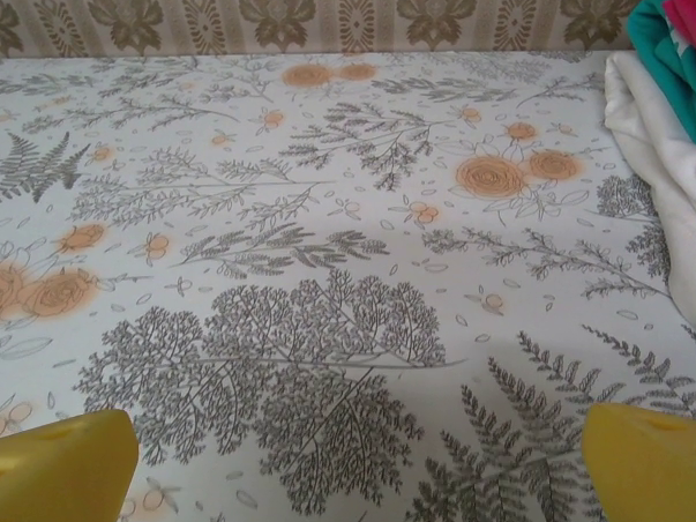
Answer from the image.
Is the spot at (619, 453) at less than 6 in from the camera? yes
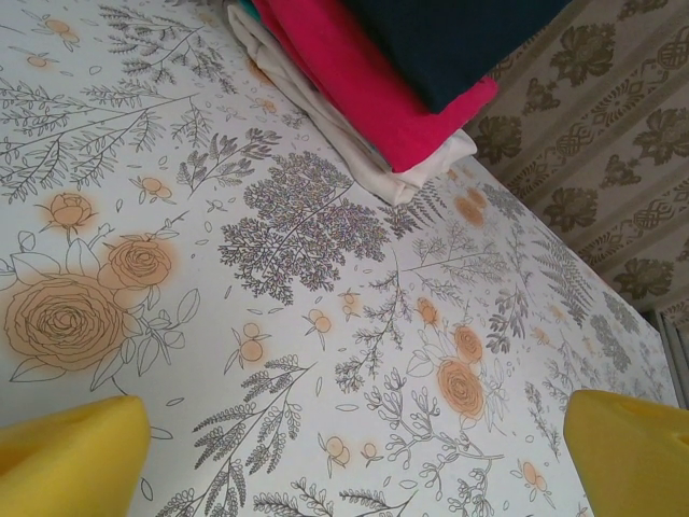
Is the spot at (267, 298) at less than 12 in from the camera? yes
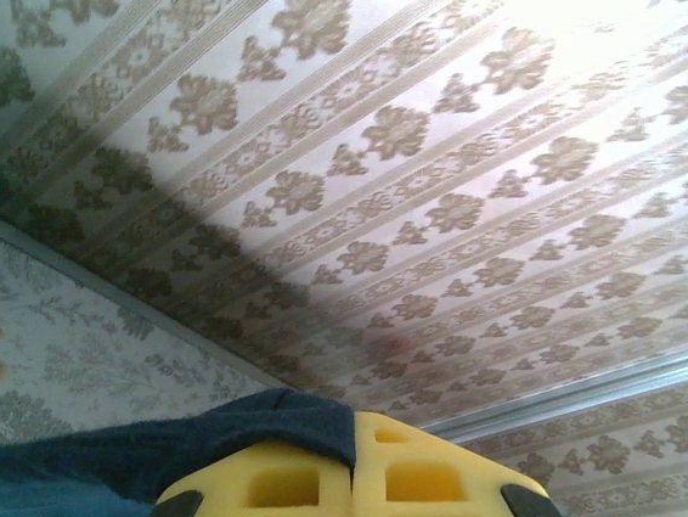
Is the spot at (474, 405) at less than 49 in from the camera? yes
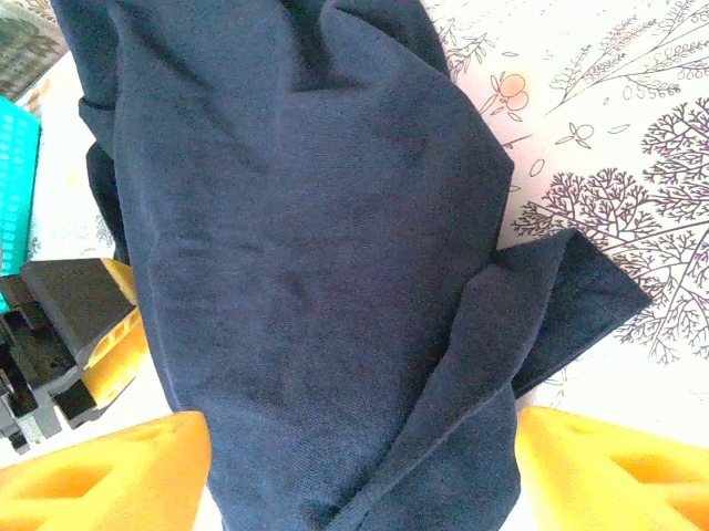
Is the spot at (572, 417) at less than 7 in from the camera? yes
